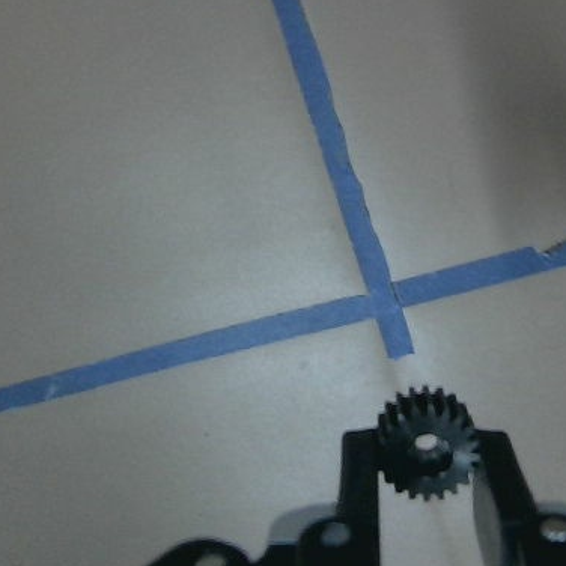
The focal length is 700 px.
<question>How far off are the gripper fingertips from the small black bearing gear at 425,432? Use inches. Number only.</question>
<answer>0.7</answer>
